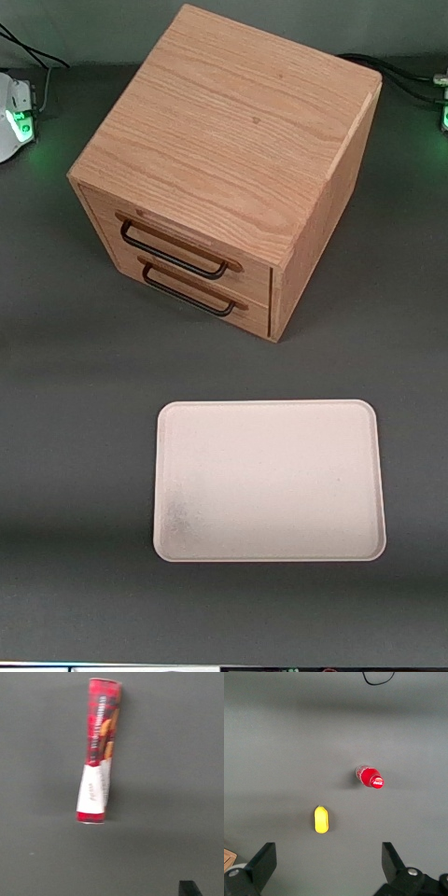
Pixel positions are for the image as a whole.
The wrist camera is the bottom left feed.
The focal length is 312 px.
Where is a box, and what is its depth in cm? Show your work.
Location: (99, 749)
Opposite edges: (91, 823), (106, 679)
Size in the image = sqrt((106 - 91)**2 + (823 - 679)**2) = 145 px
Physical size ~ 20.8 cm
Depth = focal length * physical size / size in the image = 312 * 20.8 / 145 = 44.8 cm
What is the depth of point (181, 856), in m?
0.60
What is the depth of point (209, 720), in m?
0.54
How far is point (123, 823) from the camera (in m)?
0.58
